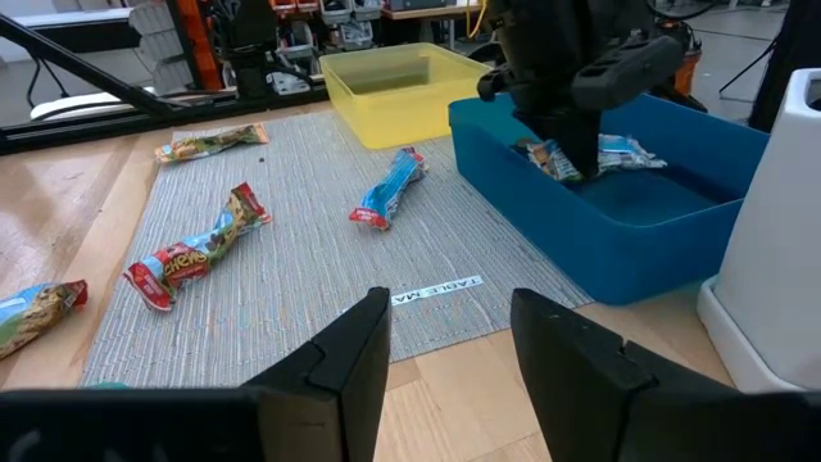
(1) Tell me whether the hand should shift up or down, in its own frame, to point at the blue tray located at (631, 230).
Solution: Shift down.
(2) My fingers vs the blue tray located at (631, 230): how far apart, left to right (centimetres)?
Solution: It's 10.9 cm to the right.
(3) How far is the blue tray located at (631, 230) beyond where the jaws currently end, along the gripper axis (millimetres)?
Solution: Approximately 118 mm.
